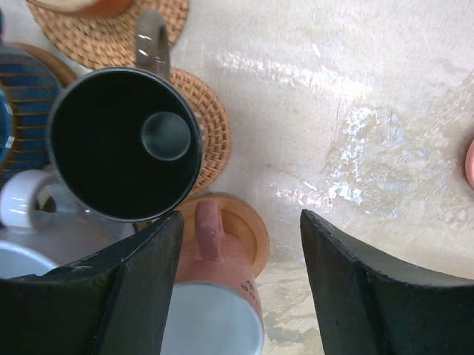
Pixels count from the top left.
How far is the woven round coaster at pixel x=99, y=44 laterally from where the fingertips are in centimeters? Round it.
left 10
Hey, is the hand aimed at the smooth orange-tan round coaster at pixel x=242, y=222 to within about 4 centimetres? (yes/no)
no
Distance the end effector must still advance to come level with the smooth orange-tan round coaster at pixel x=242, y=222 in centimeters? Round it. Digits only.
4
